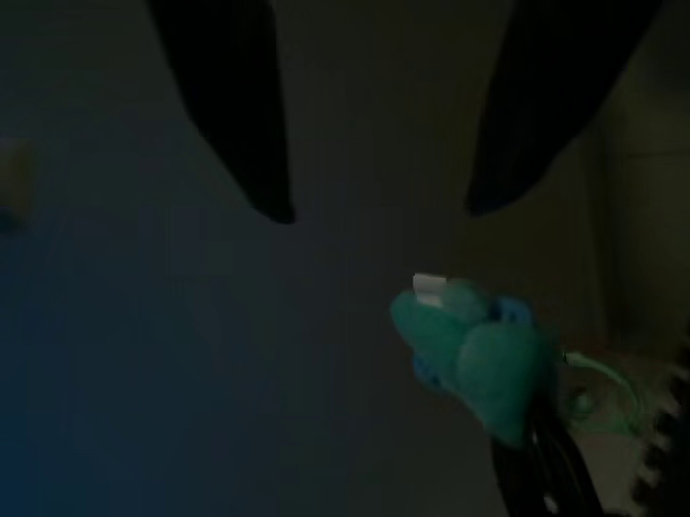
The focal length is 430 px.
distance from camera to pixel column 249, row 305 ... 0.44 m
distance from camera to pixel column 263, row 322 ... 0.45 m
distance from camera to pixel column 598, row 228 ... 0.87 m
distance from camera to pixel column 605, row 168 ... 0.85 m
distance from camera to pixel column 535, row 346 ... 0.21 m
